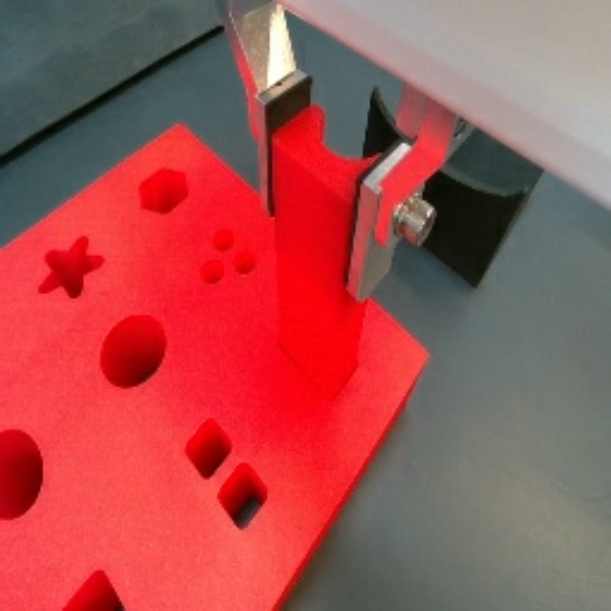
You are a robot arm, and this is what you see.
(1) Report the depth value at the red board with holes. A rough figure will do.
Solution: Depth: 174 mm.
